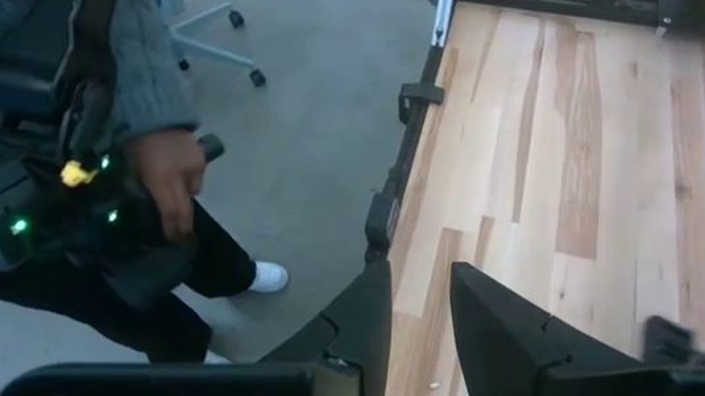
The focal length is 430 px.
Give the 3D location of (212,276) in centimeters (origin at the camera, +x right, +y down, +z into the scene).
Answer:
(-35.1, 20.0, 109.9)

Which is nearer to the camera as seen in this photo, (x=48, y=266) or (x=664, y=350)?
(x=664, y=350)

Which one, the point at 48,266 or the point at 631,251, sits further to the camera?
the point at 48,266

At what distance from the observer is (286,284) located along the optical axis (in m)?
1.380

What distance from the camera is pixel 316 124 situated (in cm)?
167.9

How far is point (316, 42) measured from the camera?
1.897 m

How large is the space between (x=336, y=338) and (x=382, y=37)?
1.955m

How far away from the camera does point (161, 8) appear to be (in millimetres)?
1342

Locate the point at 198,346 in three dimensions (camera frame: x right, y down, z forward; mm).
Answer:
(-410, 398, 1159)

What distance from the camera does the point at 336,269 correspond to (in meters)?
1.389

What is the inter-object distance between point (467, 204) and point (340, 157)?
110.8 cm

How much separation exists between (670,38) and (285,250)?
1163mm

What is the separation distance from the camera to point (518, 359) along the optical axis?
6.4 cm

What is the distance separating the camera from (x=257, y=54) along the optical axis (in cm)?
189.7

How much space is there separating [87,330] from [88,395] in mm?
1626

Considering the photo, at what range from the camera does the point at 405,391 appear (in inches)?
16.77

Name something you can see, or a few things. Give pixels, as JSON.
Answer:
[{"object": "person", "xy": [166, 170]}]

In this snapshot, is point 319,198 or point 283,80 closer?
point 319,198
